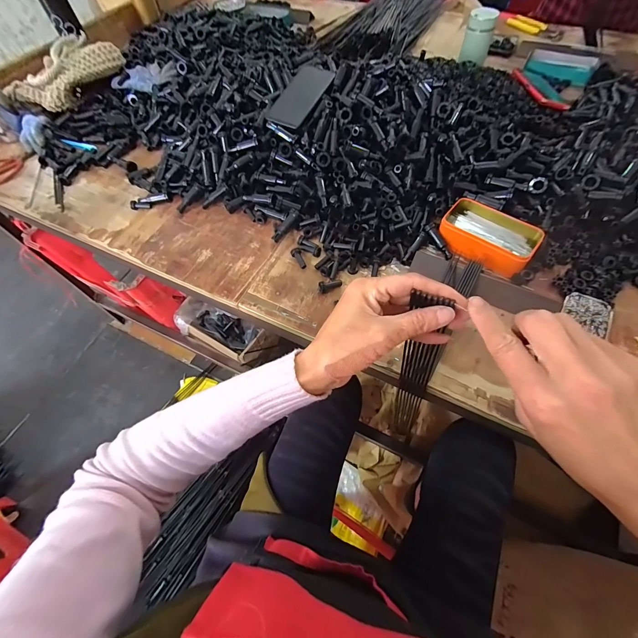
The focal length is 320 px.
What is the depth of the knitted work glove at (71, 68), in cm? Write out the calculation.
Edges: (27, 104), (108, 41)
Real span across the view ≈ 24.9 cm
Apparent span = √((108 - 27)² + (104 - 41)²) = 103 px
Distance = focal length · real span / apparent span = 320 · 24.9 / 103 = 77.4 cm
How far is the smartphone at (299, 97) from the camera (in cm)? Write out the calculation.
Edges: (321, 68), (280, 126)
Real span across the view ≈ 13.7 cm
Apparent span = √((321 - 280)² + (126 - 68)²) = 71 px
Distance = focal length · real span / apparent span = 320 · 13.7 / 71 = 61.7 cm
